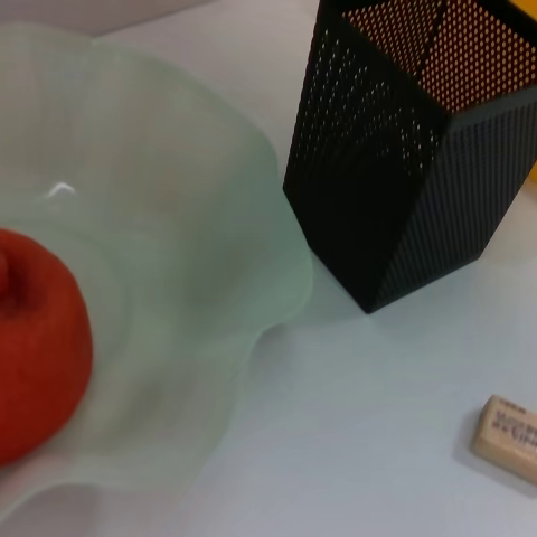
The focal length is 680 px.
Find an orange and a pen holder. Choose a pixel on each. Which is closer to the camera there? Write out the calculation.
Orange: at (2, 347), depth ≈ 19.9 cm
Pen holder: at (421, 147), depth ≈ 22.7 cm
Comparison: 19.9 < 22.7
Closer to the camera: orange
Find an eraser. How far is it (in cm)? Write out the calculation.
Position in the image: (524, 440)
Edge pixels: (508, 471), (535, 414)
Size in pixels = √((535 - 508)² + (471 - 414)²) = 63 px
Real size ≈ 2.4 cm
Depth = focal length × real size / size in pixels = 680 × 2.4 / 63 = 25.9 cm
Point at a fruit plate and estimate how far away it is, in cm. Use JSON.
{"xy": [220, 281], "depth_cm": 26.4}
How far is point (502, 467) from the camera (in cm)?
25.6
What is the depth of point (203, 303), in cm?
26.7
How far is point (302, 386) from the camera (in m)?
0.266
